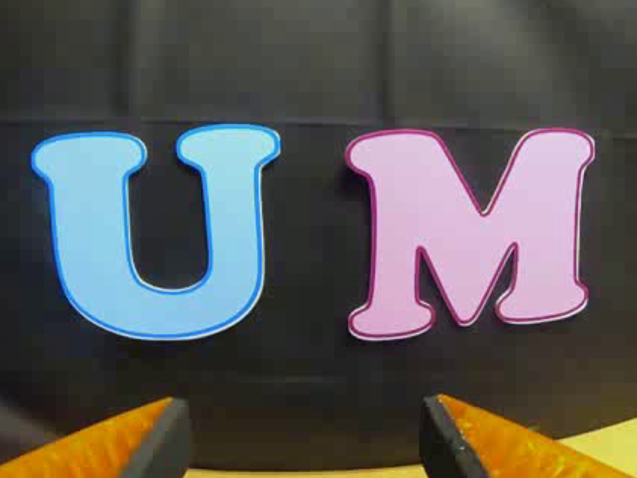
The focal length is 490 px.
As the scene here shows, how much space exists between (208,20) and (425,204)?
0.398 metres

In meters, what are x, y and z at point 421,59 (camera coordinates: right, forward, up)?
(0.138, 0.586, 0.264)

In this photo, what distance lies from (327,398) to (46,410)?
450 millimetres

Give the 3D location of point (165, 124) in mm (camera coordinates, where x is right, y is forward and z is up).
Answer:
(-195, 577, 162)

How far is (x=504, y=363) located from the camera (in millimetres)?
670

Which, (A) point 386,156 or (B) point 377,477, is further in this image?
(B) point 377,477

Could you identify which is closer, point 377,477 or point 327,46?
point 327,46

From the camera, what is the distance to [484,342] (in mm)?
660

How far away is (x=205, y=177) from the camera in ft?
1.932

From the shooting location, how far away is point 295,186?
0.600 m

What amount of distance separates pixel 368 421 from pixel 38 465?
0.670 meters

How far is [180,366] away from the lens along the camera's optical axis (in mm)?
648

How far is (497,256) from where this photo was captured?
24.58 inches

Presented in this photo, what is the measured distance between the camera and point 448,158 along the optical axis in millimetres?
601

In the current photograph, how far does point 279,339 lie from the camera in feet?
2.111

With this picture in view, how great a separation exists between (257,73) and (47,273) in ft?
1.382

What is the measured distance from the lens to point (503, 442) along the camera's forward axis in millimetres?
113

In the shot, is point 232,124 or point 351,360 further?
point 351,360

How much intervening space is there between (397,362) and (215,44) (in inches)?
21.64

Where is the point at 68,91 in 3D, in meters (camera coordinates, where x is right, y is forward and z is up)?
(-0.336, 0.560, 0.217)

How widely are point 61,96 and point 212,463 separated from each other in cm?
68.9
